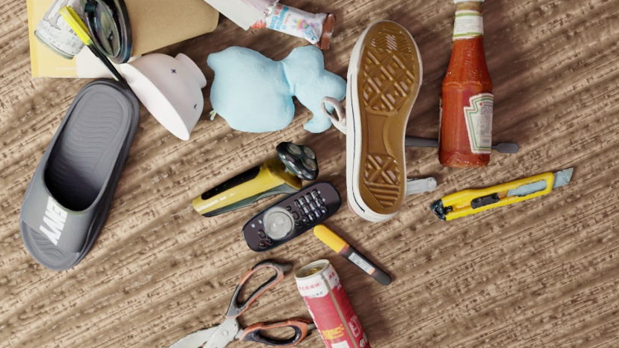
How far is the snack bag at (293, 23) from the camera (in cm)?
81.7
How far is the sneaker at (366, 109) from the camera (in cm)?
79.5
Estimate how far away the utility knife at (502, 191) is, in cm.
84.2
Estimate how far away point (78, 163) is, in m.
0.817
